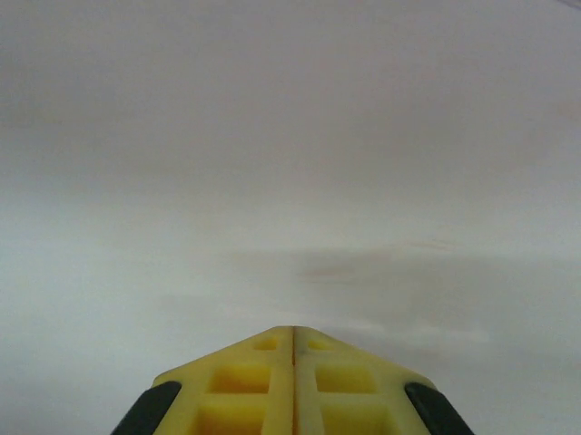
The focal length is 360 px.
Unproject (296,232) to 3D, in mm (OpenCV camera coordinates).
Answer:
(2, 5, 113)

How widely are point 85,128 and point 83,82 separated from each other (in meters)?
0.016

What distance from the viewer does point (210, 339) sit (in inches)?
5.16

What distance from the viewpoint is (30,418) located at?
6.66 inches

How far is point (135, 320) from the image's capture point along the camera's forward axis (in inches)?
5.47

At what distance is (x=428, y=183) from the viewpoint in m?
0.100

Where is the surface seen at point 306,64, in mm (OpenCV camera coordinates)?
(5, -44, 102)

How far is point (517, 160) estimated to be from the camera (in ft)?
0.304

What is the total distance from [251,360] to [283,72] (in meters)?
0.079

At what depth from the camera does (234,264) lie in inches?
4.80

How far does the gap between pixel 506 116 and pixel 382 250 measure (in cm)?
4.8

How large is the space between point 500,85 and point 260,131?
0.217 feet

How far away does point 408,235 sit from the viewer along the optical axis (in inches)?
4.10

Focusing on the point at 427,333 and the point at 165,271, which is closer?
the point at 427,333

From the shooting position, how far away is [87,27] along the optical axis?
11.8 centimetres

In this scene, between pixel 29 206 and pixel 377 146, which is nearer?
pixel 377 146

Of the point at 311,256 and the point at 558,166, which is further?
the point at 311,256

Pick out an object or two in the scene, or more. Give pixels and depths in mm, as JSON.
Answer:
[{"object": "white tabletop", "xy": [290, 136], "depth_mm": 107}]
